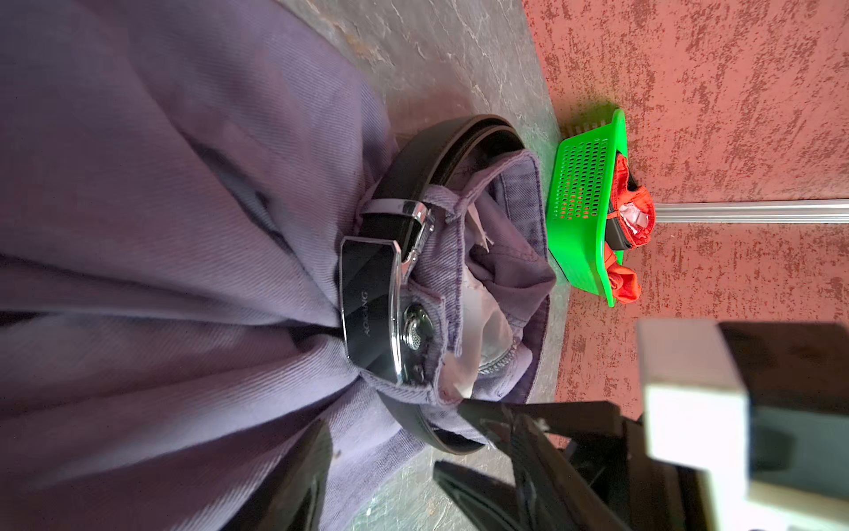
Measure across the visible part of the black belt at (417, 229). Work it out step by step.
Actual span ≈ 15.3 cm
Endpoints: (360, 367), (465, 117)
Span in pixels = √((465 − 360)² + (367 − 117)²) = 271 px
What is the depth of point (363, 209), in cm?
16.2
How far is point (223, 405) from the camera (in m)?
0.106
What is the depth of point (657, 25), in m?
0.381
